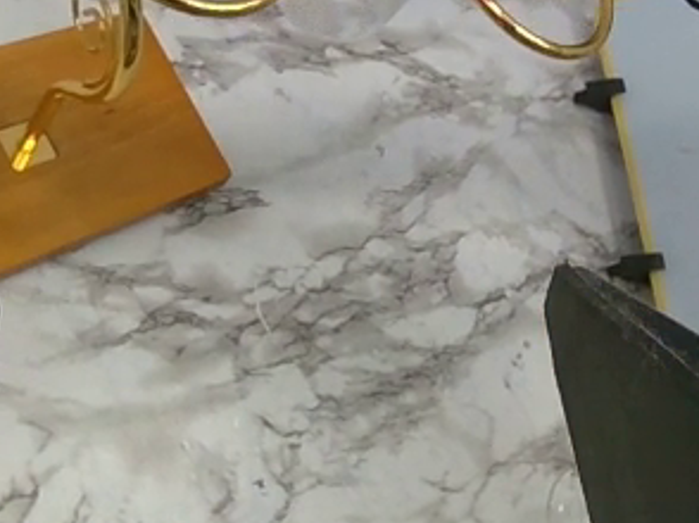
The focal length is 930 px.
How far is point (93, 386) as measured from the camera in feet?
1.614

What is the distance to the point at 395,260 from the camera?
2.037 feet

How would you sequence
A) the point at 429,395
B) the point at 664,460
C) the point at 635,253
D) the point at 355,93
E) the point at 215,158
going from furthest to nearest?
the point at 635,253
the point at 355,93
the point at 429,395
the point at 215,158
the point at 664,460

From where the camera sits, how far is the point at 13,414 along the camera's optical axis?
0.466m

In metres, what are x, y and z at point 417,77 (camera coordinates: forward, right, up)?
(0.688, 0.050, 0.138)

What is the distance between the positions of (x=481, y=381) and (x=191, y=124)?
0.825ft

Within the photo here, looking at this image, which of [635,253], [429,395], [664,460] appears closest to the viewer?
[664,460]

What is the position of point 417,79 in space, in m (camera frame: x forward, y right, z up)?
(0.687, 0.050, 0.136)

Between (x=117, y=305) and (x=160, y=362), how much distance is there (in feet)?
0.128

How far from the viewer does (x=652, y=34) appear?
0.764m

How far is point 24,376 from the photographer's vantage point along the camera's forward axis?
18.70 inches

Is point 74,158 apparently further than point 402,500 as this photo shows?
No

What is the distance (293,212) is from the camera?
1.944ft

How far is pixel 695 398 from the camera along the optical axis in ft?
0.317

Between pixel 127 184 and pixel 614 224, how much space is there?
0.403 metres

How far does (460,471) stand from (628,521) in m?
0.484

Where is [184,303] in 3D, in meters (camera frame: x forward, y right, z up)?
(0.533, -0.094, -0.023)

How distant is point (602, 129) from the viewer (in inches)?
30.52

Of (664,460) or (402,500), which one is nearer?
(664,460)

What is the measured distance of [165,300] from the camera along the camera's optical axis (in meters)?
0.528

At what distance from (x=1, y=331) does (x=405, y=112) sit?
32.6 cm

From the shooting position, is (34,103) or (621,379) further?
(34,103)

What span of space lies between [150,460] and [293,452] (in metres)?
0.084
